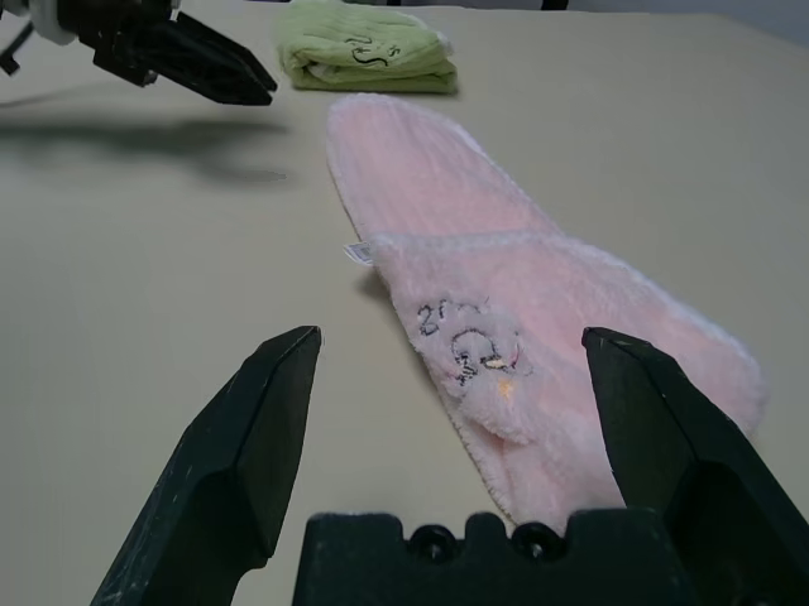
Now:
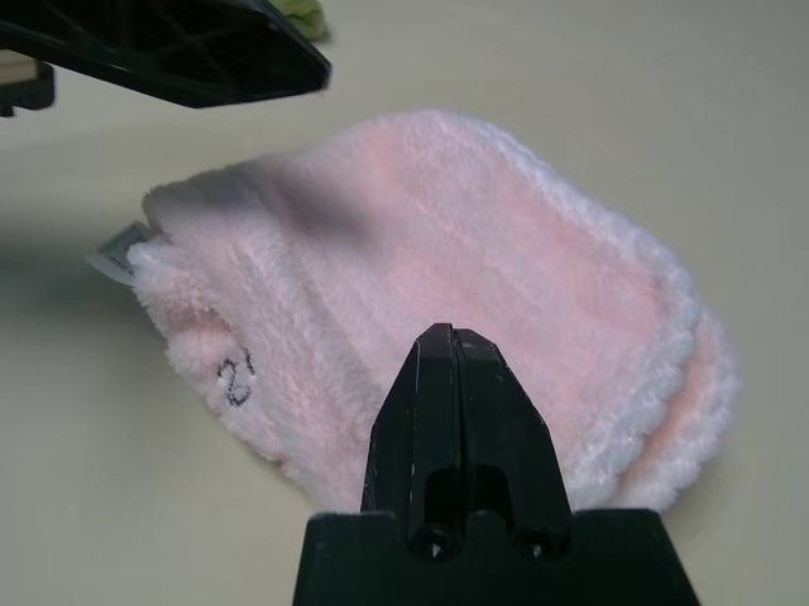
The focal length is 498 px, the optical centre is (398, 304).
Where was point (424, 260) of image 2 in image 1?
[499, 264]
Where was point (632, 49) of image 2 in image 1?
[716, 141]
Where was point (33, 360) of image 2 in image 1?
[242, 281]
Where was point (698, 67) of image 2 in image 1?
[774, 165]
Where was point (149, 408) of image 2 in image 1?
[309, 322]
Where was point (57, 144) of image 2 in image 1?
[256, 151]
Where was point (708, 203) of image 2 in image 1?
[739, 274]
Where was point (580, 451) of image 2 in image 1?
[574, 387]
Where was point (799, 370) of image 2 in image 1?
[769, 401]
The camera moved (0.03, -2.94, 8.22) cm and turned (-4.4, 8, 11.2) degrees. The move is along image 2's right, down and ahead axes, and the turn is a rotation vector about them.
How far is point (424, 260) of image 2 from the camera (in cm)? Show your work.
Match in image 1: (499, 264)
Lens distortion: small
Corrected for the turn = (499, 264) rotated by (4.4, -8, -11.2) degrees = (416, 214)
Disparity in y = 214 − 260 = -46 px
Pixels from centre = 214 − 304 = -90 px
Depth = (focal length × move down − pixels from centre × move ahead) / disparity = (498 × (-2.94) − (-90) × 8.22) / (-46) = (-1464.12 − (-739.8)) / (-46) = -724.32 / (-46) = 15.7 cm
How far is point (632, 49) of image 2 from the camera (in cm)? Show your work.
Match in image 1: (716, 141)
Lens distortion: small
Corrected for the turn = (716, 141) rotated by (4.4, -8, -11.2) degrees = (596, 60)
Disparity in x = 596 − 632 = -36 px
Pixels from centre = 596 − 398 = 198 px
Depth = (focal length × move right − pixels from centre × move ahead) / disparity = (498 × 0.03 − 198 × 8.22) / (-36) = (14.94 − 1627.56) / (-36) = -1612.62 / (-36) = 44.8 cm
